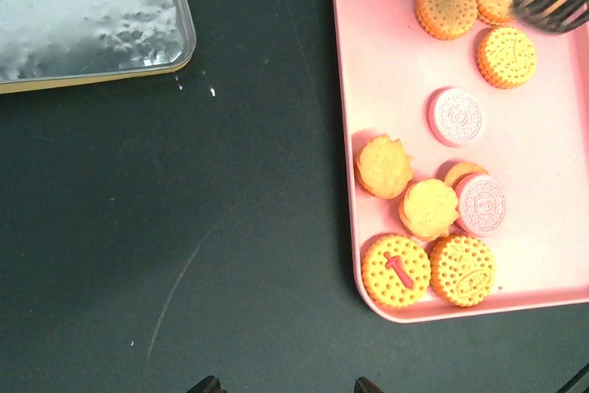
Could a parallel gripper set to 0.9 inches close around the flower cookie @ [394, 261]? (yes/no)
no
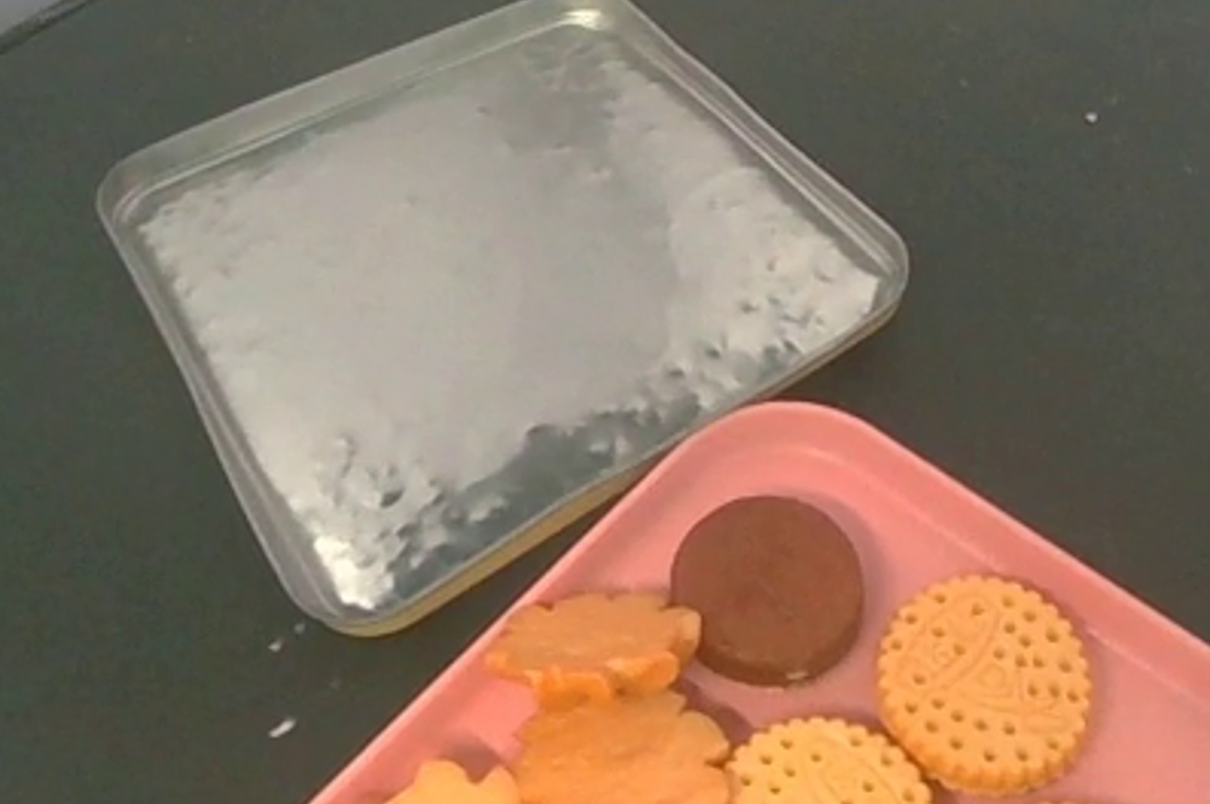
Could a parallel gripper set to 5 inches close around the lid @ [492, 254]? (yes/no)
no
